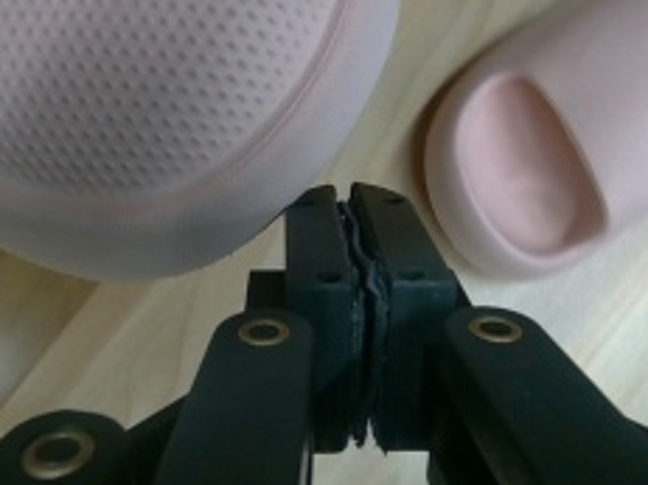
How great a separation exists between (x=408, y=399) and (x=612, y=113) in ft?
0.67

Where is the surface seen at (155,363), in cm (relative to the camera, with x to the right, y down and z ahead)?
(-8.3, 6.0, 29.6)

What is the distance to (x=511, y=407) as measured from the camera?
6.5 cm

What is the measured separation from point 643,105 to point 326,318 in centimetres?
21.4

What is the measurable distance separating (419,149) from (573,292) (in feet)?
0.34

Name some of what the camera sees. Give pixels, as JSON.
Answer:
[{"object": "slipper", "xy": [54, 71]}]

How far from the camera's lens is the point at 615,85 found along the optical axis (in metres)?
0.25

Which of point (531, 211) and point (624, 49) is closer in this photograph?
point (624, 49)

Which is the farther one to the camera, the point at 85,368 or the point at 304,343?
the point at 85,368

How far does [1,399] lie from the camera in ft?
0.95

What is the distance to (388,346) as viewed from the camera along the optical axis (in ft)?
0.29

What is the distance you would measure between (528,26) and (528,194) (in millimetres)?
95

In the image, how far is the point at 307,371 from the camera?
0.07 metres

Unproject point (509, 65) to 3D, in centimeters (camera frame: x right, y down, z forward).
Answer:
(8.3, -7.9, 27.7)

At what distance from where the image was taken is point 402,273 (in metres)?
0.09

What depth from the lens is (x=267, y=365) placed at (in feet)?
0.24

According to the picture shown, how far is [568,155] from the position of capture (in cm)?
27.1
